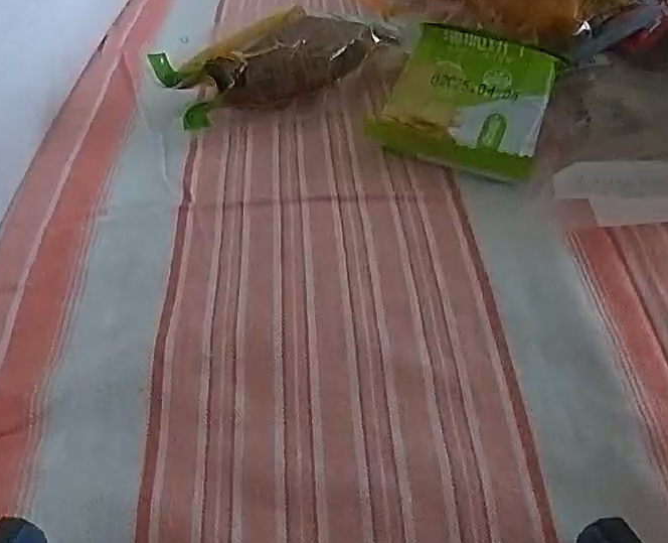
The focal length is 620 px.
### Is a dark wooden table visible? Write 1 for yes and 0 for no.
0

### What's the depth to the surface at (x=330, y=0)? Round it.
~30 cm

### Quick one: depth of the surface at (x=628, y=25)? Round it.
~21 cm

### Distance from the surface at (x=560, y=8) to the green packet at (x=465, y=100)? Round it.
~7 cm

